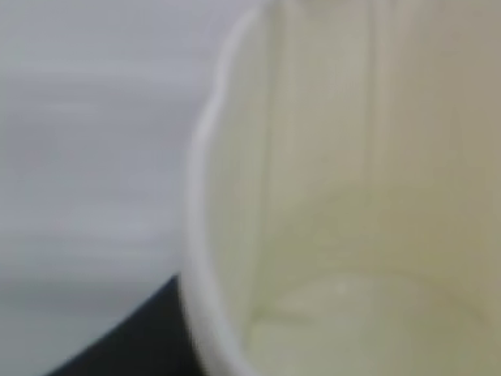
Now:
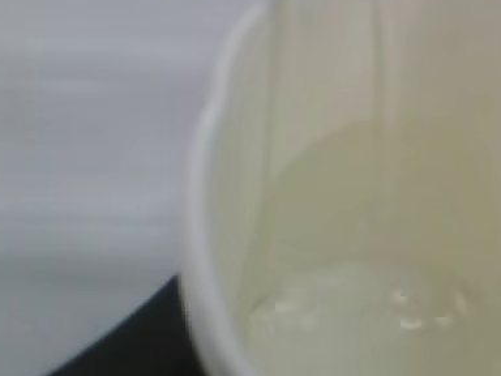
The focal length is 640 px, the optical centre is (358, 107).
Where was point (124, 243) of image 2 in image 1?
[121, 262]
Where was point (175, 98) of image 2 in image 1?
[173, 119]
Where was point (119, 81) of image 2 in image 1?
[118, 101]
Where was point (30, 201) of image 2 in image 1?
[29, 220]
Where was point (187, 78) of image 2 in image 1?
[185, 99]
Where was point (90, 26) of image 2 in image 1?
[90, 47]
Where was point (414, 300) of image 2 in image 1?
[406, 321]
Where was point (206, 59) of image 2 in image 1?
[204, 80]
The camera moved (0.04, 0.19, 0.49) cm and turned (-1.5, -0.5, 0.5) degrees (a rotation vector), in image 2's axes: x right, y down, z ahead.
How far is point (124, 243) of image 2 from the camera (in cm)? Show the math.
In image 1: (121, 262)
Lens distortion: small
With the camera's turn undone = (121, 262) rotated by (1.5, 0.5, -0.5) degrees = (130, 246)
Disparity in x = 130 - 124 = 6 px, too small to triangulate
Depth by eye ≈ 19.9 cm
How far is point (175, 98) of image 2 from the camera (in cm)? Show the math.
In image 1: (173, 119)
Lens distortion: small
With the camera's turn undone = (173, 119) rotated by (1.5, 0.5, -0.5) degrees = (179, 104)
Disparity in y = 104 - 98 = 6 px, too small to triangulate
Depth by eye ≈ 25.3 cm
